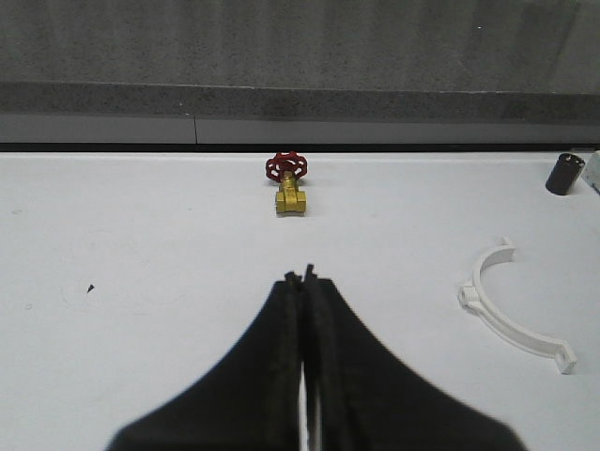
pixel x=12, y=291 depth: 16.7 inches
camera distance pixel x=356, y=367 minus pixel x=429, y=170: -21.3 inches
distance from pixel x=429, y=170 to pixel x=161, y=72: 14.6 inches
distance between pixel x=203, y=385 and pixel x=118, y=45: 24.6 inches
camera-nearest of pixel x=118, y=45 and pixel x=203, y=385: pixel x=203, y=385
